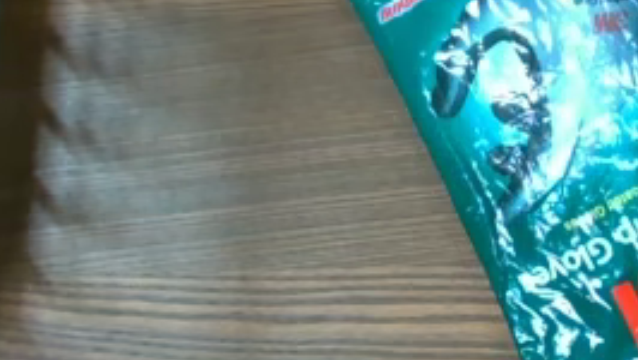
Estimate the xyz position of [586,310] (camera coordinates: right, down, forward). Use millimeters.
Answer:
(101, 49, 285)

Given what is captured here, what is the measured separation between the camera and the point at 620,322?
27.9 centimetres

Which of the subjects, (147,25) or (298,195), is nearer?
(298,195)

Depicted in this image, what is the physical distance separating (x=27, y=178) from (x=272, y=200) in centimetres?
11.8

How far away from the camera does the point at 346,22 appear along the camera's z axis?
353mm

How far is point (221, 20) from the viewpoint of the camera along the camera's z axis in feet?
1.200

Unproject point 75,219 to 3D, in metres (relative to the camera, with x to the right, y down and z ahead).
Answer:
(-0.110, 0.018, 0.364)

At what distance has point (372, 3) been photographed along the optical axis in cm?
33.5

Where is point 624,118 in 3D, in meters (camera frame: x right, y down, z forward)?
(0.113, -0.023, 0.281)

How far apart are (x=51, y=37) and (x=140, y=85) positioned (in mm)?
53

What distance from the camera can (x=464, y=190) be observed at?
31.2 centimetres

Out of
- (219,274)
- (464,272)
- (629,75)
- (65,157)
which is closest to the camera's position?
(629,75)

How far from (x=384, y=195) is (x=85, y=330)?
14.7cm

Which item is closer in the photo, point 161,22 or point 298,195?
point 298,195

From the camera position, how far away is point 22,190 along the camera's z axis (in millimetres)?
372

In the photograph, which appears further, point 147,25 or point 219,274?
point 147,25

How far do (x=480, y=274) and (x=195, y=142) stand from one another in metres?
0.140

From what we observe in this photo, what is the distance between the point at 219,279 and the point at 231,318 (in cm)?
1.8

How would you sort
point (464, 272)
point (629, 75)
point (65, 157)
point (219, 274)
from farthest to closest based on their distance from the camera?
1. point (65, 157)
2. point (219, 274)
3. point (464, 272)
4. point (629, 75)

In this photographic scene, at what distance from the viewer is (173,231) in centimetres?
35.4

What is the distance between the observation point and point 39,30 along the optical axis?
0.384m

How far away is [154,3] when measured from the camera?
37.4cm

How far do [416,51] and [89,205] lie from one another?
16.4 centimetres
